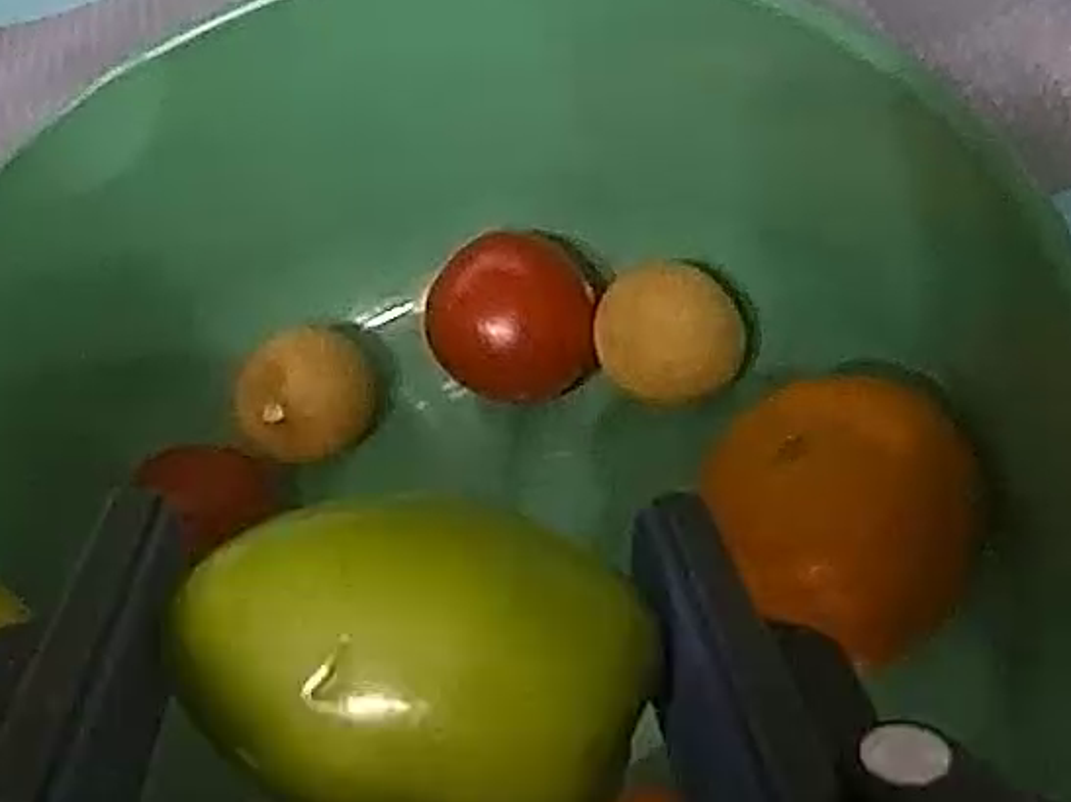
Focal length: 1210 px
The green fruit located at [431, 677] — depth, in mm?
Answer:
about 93 millimeters
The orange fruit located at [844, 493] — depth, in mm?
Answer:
about 156 millimeters
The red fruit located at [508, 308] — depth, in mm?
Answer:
about 216 millimeters
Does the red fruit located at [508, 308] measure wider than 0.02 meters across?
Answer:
yep
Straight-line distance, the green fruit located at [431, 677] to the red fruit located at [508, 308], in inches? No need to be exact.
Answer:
about 5 inches
